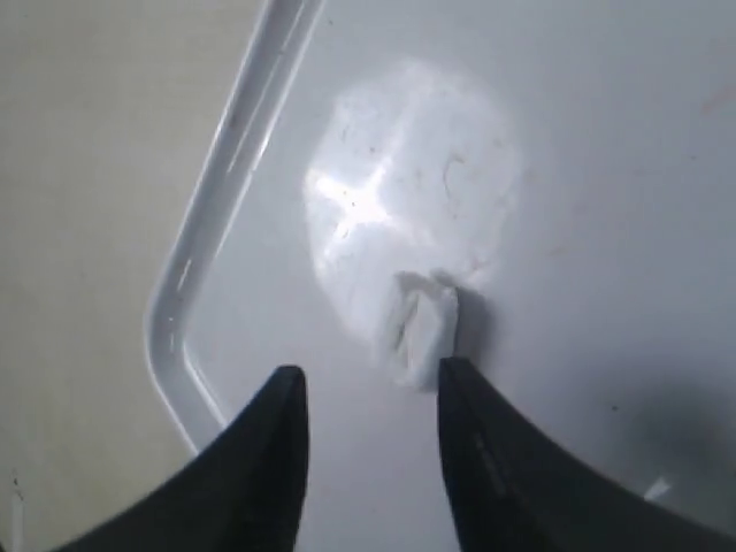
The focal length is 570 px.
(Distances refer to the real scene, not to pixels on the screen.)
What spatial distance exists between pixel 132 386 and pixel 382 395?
16.7 centimetres

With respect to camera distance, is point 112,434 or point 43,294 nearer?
point 112,434

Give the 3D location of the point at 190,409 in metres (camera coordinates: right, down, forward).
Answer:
(-0.075, 0.067, 0.242)

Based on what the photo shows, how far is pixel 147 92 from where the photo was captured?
26.7cm

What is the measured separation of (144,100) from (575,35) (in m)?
0.206

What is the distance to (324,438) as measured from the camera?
193 mm

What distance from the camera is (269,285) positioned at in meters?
0.210

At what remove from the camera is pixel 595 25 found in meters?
0.129

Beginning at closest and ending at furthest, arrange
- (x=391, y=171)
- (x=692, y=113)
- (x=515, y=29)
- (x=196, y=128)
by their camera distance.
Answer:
(x=692, y=113) < (x=515, y=29) < (x=391, y=171) < (x=196, y=128)

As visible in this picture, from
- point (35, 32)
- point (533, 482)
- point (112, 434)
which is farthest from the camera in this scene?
point (35, 32)

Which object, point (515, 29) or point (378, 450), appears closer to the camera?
point (515, 29)

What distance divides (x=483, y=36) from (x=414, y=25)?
0.024m

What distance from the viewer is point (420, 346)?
6.37 inches

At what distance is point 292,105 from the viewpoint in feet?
0.650

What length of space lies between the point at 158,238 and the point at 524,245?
0.603 ft

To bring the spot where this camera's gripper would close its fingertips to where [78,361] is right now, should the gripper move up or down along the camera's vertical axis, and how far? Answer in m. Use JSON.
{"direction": "down", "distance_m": 0.030}

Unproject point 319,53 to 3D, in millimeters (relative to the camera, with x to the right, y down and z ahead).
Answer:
(-16, -66, 188)

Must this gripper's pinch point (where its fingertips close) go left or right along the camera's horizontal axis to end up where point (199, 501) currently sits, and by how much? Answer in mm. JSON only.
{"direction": "left", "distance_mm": 22}

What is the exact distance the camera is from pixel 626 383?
0.127 m

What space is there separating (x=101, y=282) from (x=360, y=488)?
0.196 m

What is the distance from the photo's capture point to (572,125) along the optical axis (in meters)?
0.133

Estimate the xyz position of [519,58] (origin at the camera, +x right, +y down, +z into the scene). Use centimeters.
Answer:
(3.8, -4.8, 14.1)

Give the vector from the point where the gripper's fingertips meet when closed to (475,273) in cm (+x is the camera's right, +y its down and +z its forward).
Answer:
(2.8, -2.8, 3.1)

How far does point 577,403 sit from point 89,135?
0.284 m

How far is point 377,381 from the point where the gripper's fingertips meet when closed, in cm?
5.6

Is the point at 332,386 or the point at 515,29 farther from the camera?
the point at 332,386

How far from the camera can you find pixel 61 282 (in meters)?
0.343
